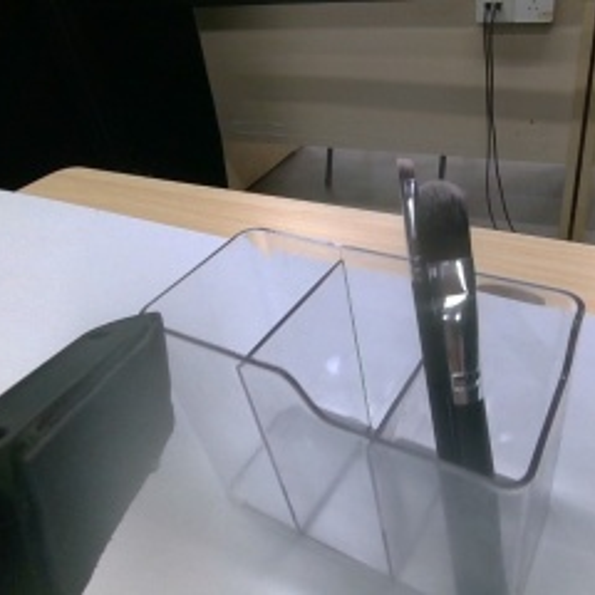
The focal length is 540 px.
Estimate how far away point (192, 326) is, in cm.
18.9
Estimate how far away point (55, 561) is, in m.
0.061
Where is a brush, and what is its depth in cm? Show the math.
Location: (449, 340)
Endpoints: (420, 322), (477, 316)
Apparent size = √((477 − 420)² + (322 − 316)²) = 57 px
Physical size ≈ 1.8 cm
Depth = focal length × physical size / apparent size = 540 × 1.8 / 57 = 17.1 cm
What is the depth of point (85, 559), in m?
0.067
